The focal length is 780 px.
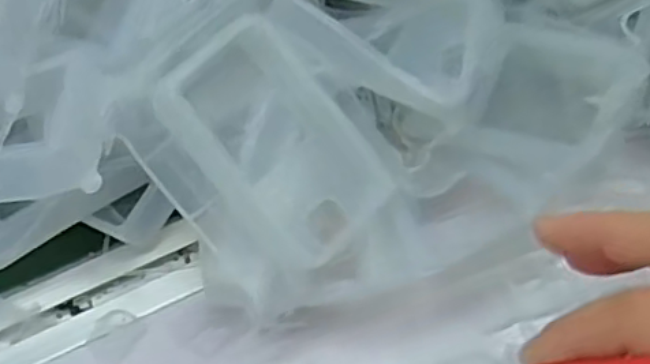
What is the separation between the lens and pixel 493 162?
1.143ft

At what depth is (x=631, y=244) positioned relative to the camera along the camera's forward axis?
0.234 meters

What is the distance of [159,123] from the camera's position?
30.2 cm

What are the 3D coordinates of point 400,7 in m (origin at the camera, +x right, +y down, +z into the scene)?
(0.033, -0.079, 0.365)

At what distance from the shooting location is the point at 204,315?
13.74 inches

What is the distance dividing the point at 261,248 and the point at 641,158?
0.201m

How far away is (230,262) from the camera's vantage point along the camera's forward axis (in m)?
0.307

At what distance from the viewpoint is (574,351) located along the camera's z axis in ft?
0.719

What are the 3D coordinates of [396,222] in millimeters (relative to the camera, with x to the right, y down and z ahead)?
(29, 18, 332)

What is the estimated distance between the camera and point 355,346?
0.353m

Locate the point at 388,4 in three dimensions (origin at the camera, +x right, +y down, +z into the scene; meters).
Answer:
(0.028, -0.081, 0.366)

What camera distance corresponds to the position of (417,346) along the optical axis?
14.00 inches

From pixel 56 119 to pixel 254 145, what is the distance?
0.080 metres

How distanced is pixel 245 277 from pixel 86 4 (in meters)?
0.143

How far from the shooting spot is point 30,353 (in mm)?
337

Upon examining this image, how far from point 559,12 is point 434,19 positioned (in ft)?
0.174

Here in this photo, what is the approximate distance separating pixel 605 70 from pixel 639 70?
1.3 centimetres
